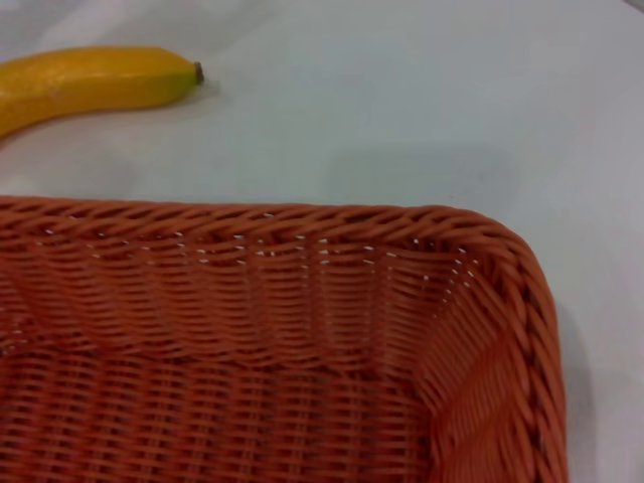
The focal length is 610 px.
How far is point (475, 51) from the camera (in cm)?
39.5
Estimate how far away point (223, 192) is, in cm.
36.0
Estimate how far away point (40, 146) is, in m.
0.387
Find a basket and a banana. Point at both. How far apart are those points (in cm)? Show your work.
Basket: pixel (303, 215), depth ≈ 22.8 cm
Banana: pixel (81, 81), depth ≈ 36.4 cm
Difference in the image plane ≈ 16.2 cm
Depth difference = 36.4 − 22.8 = 13.6 cm
Total distance = √(difference in the image plane² + depth difference²) = √(16.2² + 13.6²) = 21.2 cm
